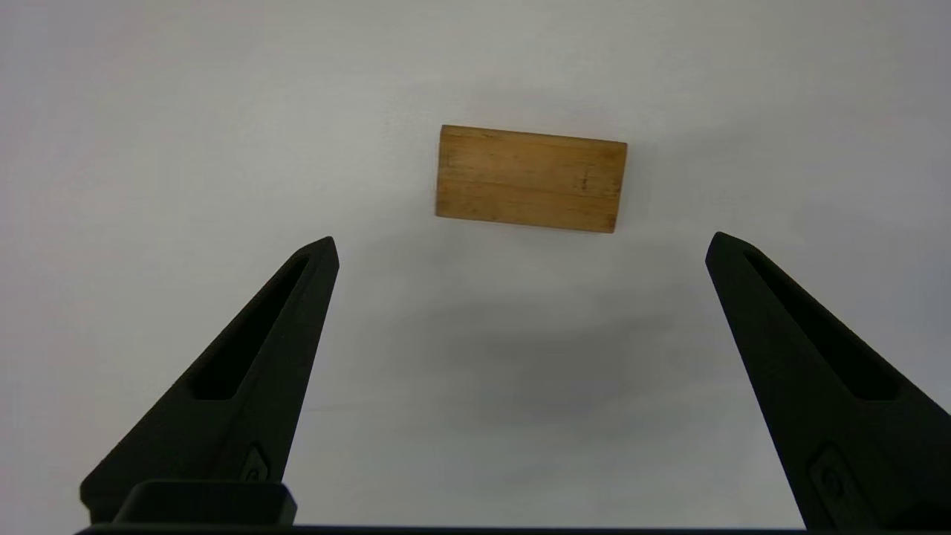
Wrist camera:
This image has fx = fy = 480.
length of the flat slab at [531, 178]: 66 millimetres
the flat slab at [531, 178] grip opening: 33 millimetres
